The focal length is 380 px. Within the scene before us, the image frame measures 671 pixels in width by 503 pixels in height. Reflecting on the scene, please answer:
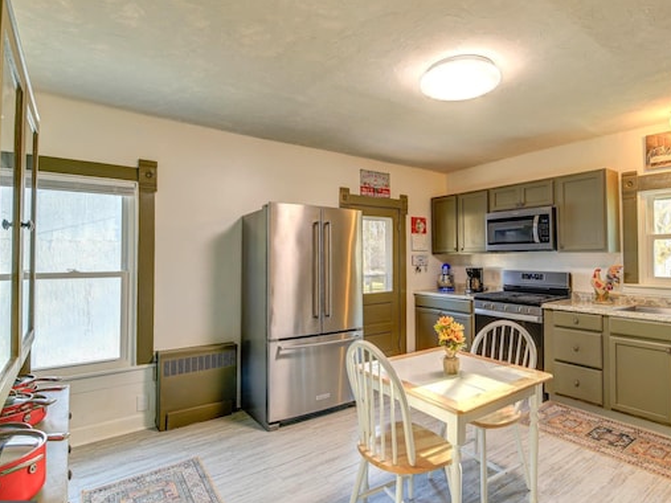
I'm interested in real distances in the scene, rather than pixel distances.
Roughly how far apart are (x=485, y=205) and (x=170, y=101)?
3318mm

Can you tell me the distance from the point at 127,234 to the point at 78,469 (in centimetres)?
166

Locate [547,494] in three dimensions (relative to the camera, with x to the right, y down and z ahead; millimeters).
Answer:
(1223, 1396, 2116)

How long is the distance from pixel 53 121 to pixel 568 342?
14.6 feet

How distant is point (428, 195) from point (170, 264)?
10.6ft

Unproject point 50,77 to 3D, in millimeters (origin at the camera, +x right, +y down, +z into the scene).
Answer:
(-1802, -1115, 2622)

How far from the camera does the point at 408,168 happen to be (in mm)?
4861

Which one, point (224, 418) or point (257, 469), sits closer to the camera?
point (257, 469)

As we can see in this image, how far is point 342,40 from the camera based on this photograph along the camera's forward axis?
2.03m

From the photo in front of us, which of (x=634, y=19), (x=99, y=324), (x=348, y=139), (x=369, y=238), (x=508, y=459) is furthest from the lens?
(x=369, y=238)

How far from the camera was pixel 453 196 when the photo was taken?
15.5 feet

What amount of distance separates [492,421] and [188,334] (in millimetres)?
2552

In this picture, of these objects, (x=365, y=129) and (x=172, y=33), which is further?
(x=365, y=129)

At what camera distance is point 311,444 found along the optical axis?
9.51 ft

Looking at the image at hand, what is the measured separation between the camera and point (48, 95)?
9.58ft

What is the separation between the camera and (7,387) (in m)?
1.16

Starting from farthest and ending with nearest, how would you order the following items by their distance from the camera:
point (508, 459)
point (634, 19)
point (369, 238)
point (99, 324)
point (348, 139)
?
point (369, 238)
point (348, 139)
point (99, 324)
point (508, 459)
point (634, 19)

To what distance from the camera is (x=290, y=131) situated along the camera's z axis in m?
3.56

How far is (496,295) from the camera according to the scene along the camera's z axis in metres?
4.03

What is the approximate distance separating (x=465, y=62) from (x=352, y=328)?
2403 millimetres

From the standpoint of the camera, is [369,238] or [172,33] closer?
[172,33]

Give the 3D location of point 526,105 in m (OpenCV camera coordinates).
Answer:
(1.45, -1.11, 2.78)

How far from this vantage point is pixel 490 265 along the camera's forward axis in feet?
15.1
